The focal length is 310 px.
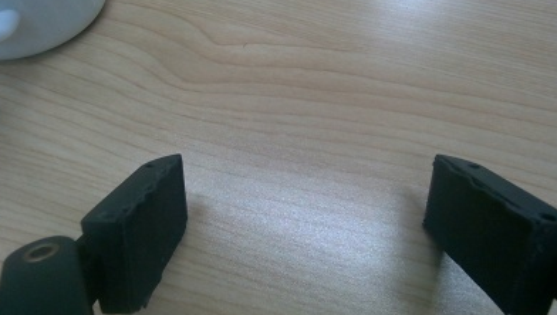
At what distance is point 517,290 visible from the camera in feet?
0.203

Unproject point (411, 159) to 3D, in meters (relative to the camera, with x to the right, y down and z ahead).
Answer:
(0.050, 0.001, 0.115)

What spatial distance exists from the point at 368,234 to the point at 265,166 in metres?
0.043

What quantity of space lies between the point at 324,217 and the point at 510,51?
119mm

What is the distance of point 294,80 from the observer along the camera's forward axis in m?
0.133

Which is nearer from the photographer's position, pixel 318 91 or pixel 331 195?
pixel 331 195

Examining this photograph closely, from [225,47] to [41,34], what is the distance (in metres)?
0.077

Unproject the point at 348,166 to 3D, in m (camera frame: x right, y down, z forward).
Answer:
(0.026, 0.003, 0.114)

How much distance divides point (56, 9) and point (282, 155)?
11.4 cm

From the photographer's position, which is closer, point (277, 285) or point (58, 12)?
point (277, 285)

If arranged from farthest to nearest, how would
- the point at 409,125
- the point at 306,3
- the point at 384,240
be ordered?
1. the point at 306,3
2. the point at 409,125
3. the point at 384,240

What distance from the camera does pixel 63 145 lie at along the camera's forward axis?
0.118 m

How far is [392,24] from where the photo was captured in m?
0.148

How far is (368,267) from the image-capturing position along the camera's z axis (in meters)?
0.098

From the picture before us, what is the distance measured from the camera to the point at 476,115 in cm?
12.4

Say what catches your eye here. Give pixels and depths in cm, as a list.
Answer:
- mug (36, 12): 12.4 cm

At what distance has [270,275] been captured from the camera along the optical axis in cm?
9.7

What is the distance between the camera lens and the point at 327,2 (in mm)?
157
